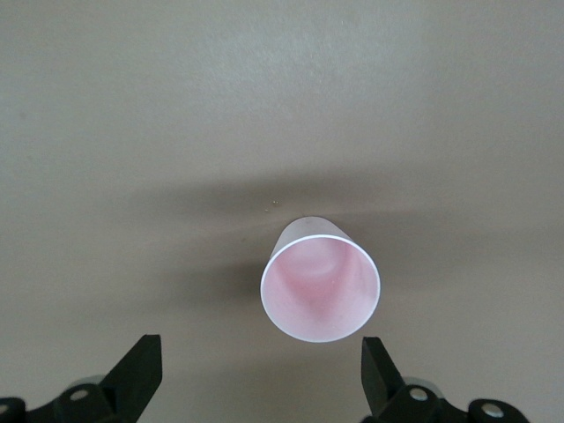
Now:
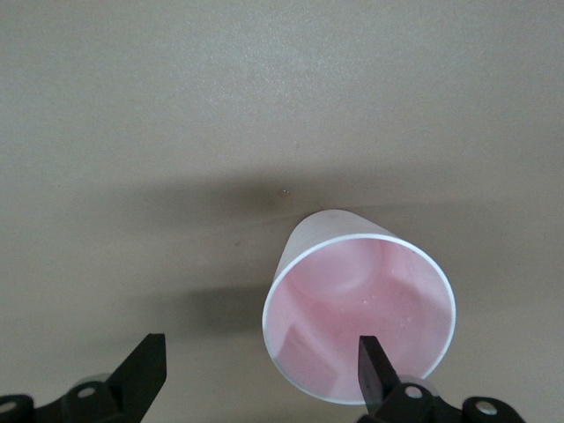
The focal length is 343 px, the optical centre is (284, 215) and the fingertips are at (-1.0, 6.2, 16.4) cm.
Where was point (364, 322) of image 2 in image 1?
[331, 295]
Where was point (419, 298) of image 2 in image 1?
[364, 280]
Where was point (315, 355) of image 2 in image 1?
[296, 314]
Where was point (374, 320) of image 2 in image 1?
[337, 293]
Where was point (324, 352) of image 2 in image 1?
[302, 313]
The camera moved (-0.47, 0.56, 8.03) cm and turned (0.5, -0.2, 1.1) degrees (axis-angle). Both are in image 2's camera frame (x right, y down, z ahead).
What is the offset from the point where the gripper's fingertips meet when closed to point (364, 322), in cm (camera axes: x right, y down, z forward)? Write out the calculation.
In image 1: (331, 295)
Lens distortion: small
Without the rotation = (331, 295) rotated by (-0.5, 0.2, -1.1) degrees = (334, 297)
Shift in x = 334 - 364 = -30 px
Pixels from centre = 334 - 284 = 50 px
Depth = (focal length * move right - pixels from centre * move ahead) / shift = (343 * (-0.47) - 50 * 8.03) / (-30) = (-161.21 - 401.5) / (-30) = -562.71 / (-30) = 18.8 cm
Right of the camera = (x - centre x) * depth / focal length = (364 - 284) * 18.8 / 343 = 4.4 cm
Down from the camera = (y - centre y) * depth / focal length = (322 - 215) * 18.8 / 343 = 5.9 cm
From the fingertips = (right, down, depth) - fingertips = (4.4, 5.9, 18.8) - (-1.0, 6.2, 16.4) = (5.4, -0.3, 2.4) cm
Between the fingers? no
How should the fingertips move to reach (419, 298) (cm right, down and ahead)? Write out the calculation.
In image 1: (364, 280)
Lens distortion: small
Without the rotation = (364, 280) rotated by (-0.5, 0.2, -1.1) degrees = (367, 282)
Shift in x = 367 - 419 = -52 px
Pixels from centre = 367 - 284 = 83 px
Depth = (focal length * move right - pixels from centre * move ahead) / shift = (343 * (-0.47) - 83 * 8.03) / (-52) = (-161.21 - 666.49) / (-52) = -827.7 / (-52) = 15.9 cm
Right of the camera = (x - centre x) * depth / focal length = (419 - 284) * 15.9 / 343 = 6.3 cm
Down from the camera = (y - centre y) * depth / focal length = (298 - 215) * 15.9 / 343 = 3.8 cm
From the fingertips = (right, down, depth) - fingertips = (6.3, 3.8, 15.9) - (-1.0, 6.2, 16.4) = (7.3, -2.4, -0.5) cm
Between the fingers? no
